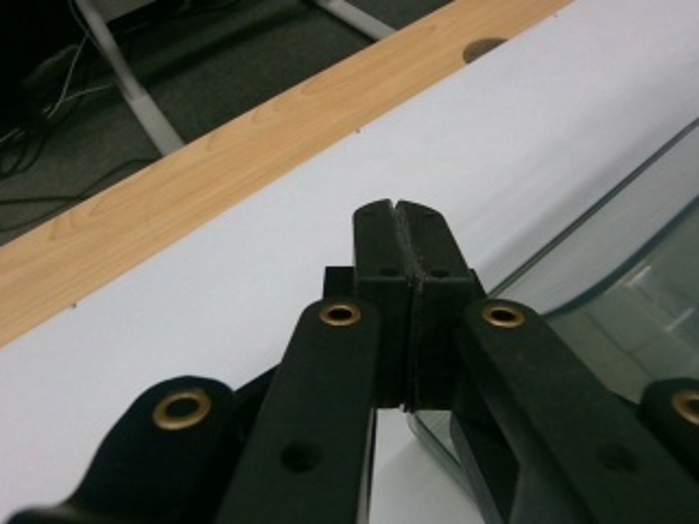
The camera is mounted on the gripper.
farther from camera: point [68, 132] than point [492, 365]? Answer yes or no.
Yes

quick check: point [169, 132] or point [564, 108] closer to cam? Use a full sentence.
Of point [169, 132] and point [564, 108], the camera is closer to point [564, 108].

Please tell me the depth of point [551, 195] as seen from the camera. I need it in inches. Use a full sentence.
The camera sees point [551, 195] at a depth of 10.5 inches.

